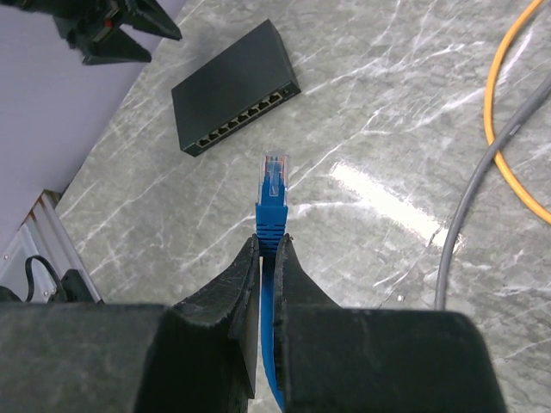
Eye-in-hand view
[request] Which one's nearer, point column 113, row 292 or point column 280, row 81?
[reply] point column 280, row 81
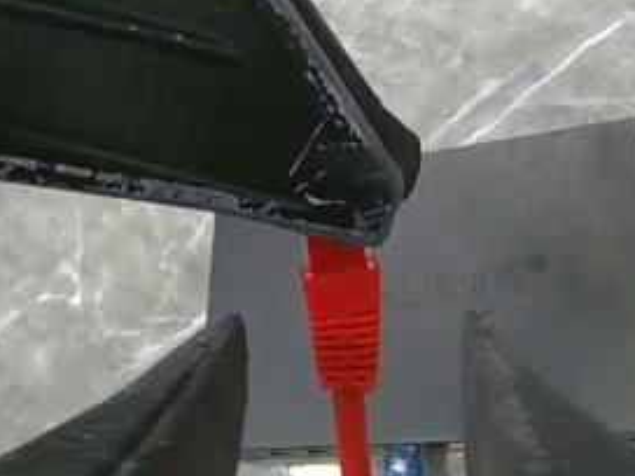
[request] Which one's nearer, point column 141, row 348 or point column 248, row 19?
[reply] point column 248, row 19
